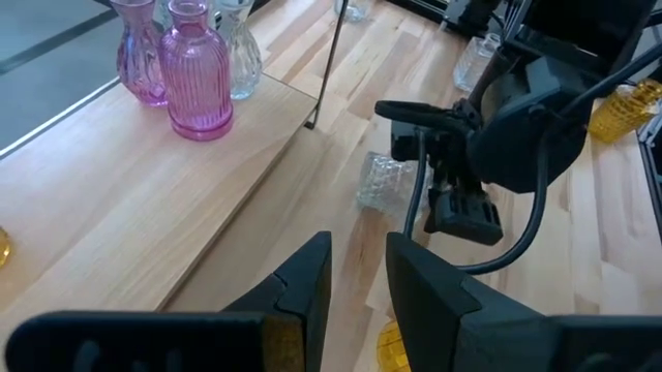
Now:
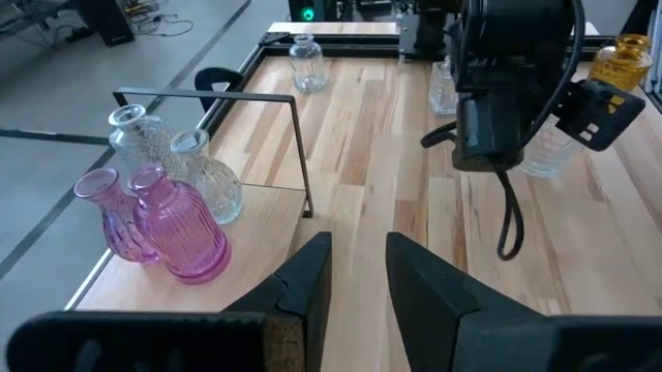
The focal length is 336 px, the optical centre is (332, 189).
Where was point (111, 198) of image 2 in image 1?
[138, 21]
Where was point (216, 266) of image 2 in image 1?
[216, 130]
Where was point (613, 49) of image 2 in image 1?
[632, 88]
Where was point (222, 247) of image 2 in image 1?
[227, 115]
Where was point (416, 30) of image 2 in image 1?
[466, 4]
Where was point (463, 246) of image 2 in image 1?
hidden
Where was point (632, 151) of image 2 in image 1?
[607, 186]
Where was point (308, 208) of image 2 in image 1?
[313, 120]
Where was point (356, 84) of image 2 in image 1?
[392, 31]
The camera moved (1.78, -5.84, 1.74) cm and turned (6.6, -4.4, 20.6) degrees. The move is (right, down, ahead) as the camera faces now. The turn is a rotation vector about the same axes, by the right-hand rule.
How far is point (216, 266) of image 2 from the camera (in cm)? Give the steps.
In image 1: (216, 130)
Lens distortion: small
With the camera's turn undone = (216, 130) rotated by (-6.6, 4.4, -20.6) degrees = (238, 208)
Shift in y = 208 - 266 = -58 px
Pixels from centre = 208 - 189 = 19 px
Depth = (focal length * move down - pixels from centre * move ahead) / shift = (336 * (-5.84) - 19 * 1.74) / (-58) = (-1962.24 - 33.06) / (-58) = -1995.3 / (-58) = 34.4 cm
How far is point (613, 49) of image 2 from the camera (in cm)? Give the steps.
In image 1: (632, 88)
Lens distortion: small
With the camera's turn undone = (632, 88) rotated by (-6.6, 4.4, -20.6) degrees = (615, 18)
Shift in y = 18 - 49 = -31 px
Pixels from centre = 18 - 189 = -171 px
Depth = (focal length * move down - pixels from centre * move ahead) / shift = (336 * (-5.84) - (-171) * 1.74) / (-31) = (-1962.24 - (-297.54)) / (-31) = -1664.7 / (-31) = 53.7 cm
